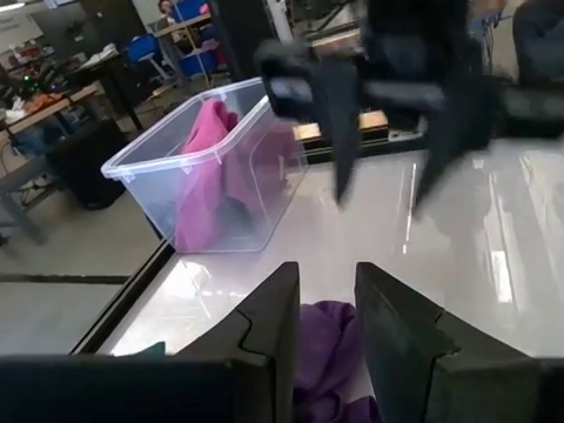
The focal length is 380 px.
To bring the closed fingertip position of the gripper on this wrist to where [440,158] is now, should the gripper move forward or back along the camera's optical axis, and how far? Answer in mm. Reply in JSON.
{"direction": "forward", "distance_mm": 88}

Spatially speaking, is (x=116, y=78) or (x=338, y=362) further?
(x=116, y=78)

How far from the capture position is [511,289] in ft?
1.017

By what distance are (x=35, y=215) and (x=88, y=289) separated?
6.424 ft

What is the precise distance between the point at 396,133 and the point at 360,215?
7.00 inches

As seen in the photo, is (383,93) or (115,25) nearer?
(383,93)

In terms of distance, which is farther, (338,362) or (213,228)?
(213,228)

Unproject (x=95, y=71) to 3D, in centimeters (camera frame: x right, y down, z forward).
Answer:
(-177.8, -134.2, 369.9)

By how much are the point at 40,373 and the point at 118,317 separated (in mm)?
477

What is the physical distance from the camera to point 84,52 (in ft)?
13.099

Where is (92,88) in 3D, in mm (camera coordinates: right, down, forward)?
(-1739, -1127, 3552)

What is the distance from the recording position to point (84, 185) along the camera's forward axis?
3.266 meters

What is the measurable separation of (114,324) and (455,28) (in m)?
0.453

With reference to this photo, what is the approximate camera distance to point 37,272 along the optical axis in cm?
275.6

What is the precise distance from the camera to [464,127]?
193 millimetres

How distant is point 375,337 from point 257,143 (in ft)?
1.292

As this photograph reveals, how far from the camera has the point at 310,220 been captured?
0.500m

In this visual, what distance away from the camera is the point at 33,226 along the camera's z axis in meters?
3.267

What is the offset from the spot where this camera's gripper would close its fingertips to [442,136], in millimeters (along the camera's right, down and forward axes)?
(69, -59, 85)

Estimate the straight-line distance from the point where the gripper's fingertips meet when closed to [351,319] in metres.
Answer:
0.231

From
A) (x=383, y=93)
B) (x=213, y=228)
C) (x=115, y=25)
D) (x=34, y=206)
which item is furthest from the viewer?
(x=115, y=25)

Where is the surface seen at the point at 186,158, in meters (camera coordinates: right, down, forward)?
(-0.098, -0.055, 0.394)

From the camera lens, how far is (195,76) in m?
4.774

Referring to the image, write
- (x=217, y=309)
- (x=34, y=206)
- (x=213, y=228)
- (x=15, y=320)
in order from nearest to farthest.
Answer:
(x=217, y=309) < (x=213, y=228) < (x=15, y=320) < (x=34, y=206)

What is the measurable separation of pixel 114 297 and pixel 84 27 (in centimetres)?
437.9

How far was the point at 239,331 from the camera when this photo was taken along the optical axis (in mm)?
65

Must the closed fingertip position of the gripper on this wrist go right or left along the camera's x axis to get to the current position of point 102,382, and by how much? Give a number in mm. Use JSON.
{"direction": "left", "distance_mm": 30}
